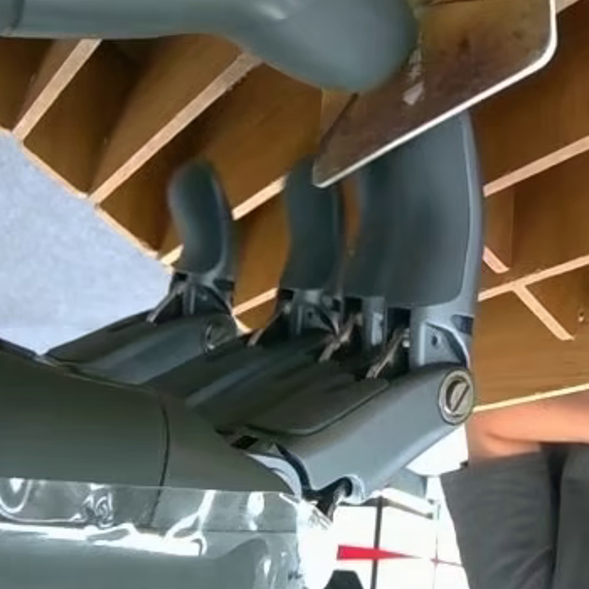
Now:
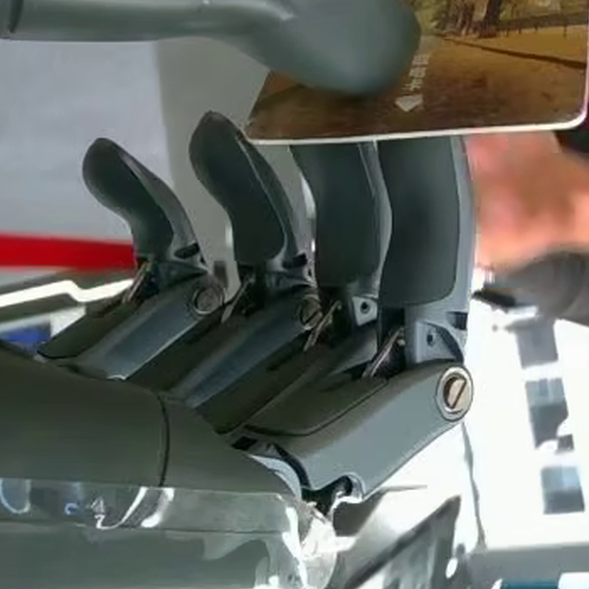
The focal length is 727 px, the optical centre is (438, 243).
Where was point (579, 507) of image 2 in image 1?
out of view
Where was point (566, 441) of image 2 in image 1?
out of view
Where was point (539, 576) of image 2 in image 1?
out of view
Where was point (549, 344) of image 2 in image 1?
out of view
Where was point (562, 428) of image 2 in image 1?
out of view
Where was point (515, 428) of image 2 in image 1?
out of view
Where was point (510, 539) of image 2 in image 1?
out of view
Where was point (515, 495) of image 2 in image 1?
out of view
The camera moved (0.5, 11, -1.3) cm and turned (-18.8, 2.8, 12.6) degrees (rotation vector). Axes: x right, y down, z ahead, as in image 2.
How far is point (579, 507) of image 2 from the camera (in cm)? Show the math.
In image 1: out of view, so can't triangulate
Depth by eye ≈ 277.2 cm
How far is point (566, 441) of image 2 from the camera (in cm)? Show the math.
In image 1: out of view, so can't triangulate
Depth by eye ≈ 278.1 cm
